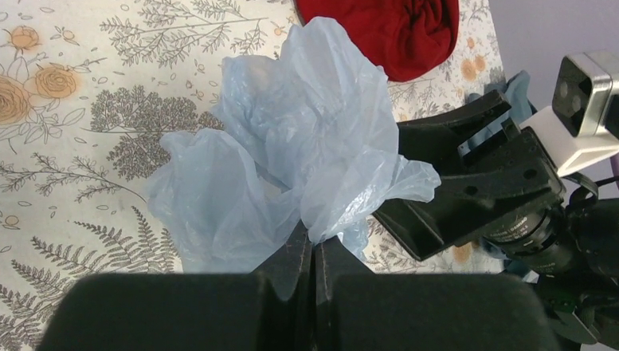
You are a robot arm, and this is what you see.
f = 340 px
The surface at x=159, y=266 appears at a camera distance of 31.1 centimetres.
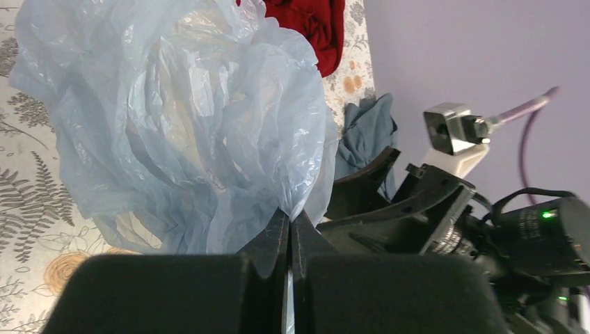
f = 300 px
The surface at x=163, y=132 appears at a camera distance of 15.1 centimetres.
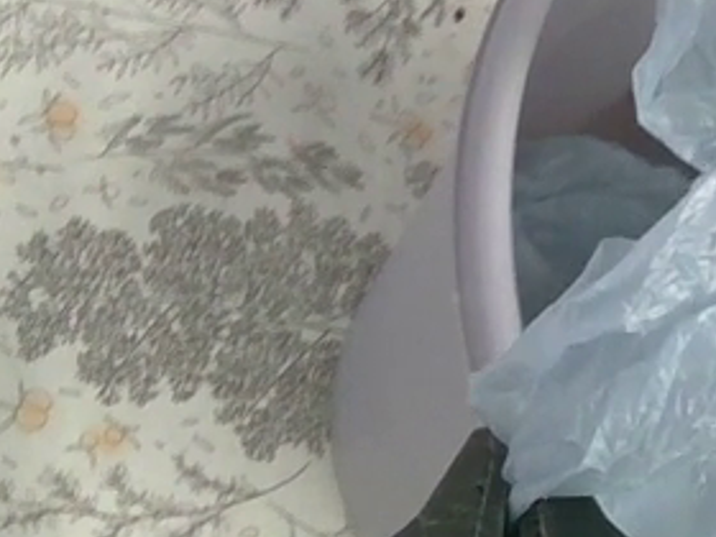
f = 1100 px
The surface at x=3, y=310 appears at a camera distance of 43.7 centimetres.
